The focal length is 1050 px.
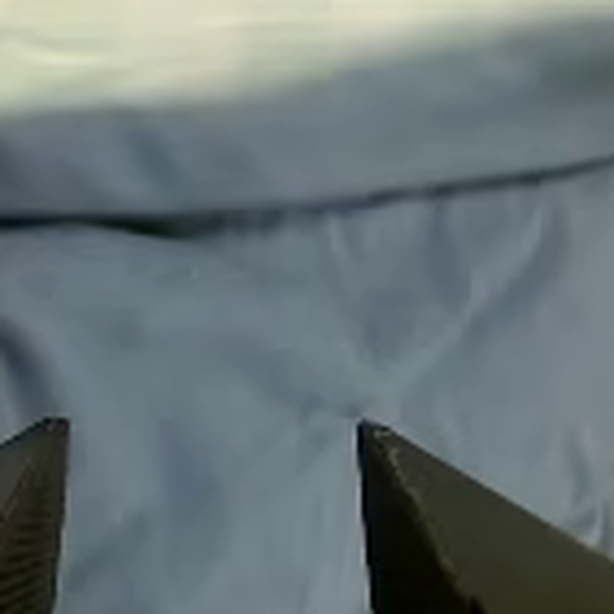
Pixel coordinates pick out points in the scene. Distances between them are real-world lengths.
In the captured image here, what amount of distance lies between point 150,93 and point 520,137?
17.8 centimetres

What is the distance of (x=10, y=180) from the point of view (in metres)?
0.25

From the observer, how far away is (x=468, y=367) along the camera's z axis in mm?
400

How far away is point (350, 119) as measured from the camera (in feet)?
1.10

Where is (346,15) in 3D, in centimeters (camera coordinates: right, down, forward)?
(1.2, -9.1, 32.5)

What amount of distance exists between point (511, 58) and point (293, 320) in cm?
13.4

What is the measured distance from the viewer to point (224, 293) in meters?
0.32

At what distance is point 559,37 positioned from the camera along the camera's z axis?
0.41 metres

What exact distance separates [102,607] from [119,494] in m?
0.03

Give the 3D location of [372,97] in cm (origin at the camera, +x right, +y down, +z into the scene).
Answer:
(2.1, -6.8, 34.0)

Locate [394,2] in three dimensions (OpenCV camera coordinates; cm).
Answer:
(2.8, -9.8, 33.9)

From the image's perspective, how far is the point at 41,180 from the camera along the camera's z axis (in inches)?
10.22

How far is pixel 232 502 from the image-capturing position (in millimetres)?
323

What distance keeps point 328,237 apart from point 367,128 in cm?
3.8

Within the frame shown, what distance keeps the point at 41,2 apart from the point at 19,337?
3.28 inches

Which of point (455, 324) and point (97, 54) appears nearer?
point (97, 54)

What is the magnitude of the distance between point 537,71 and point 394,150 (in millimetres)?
82

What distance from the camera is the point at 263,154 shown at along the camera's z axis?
31.3 centimetres

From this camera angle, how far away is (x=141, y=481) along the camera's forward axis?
297mm

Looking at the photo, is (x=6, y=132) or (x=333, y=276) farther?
(x=333, y=276)
